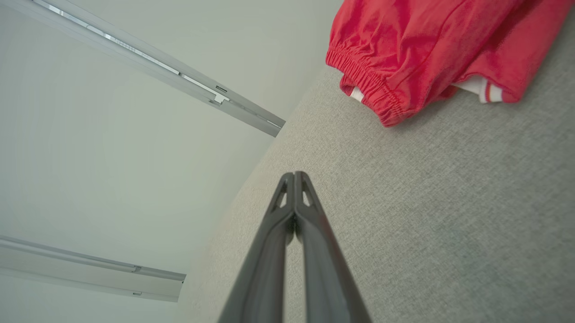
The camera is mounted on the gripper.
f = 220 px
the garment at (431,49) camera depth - 15 cm.
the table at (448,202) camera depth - 14 cm.
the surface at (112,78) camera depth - 53 cm.
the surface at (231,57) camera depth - 54 cm.
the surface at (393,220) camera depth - 17 cm.
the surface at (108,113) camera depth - 57 cm.
